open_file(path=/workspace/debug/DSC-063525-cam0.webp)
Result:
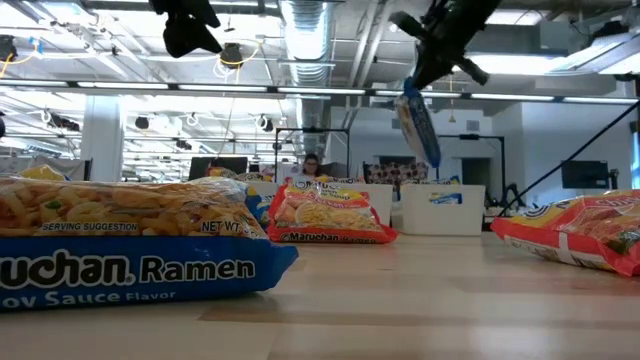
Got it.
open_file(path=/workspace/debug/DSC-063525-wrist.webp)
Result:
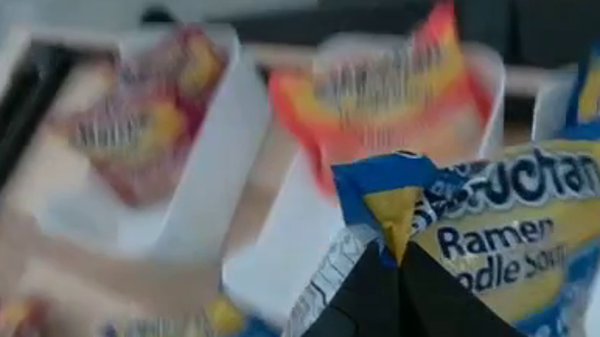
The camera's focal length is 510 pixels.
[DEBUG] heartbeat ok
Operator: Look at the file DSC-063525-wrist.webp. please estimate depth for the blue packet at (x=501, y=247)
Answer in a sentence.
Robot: I'd estimate 12.1 centimeters.
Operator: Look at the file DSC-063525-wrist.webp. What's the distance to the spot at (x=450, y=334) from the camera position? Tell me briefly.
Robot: Estimated at 6.5 centimeters.
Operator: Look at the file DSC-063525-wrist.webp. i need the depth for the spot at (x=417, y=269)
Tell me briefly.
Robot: 8.8 centimeters.
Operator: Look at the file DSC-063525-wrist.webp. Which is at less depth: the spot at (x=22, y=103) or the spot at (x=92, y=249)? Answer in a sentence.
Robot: Pretty sure it's the spot at (x=92, y=249).
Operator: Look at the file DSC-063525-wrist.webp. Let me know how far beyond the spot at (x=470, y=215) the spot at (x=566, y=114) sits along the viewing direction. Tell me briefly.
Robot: 16.3 centimeters farther.
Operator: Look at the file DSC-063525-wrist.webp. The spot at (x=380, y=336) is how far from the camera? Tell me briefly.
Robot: About 6.6 centimeters.
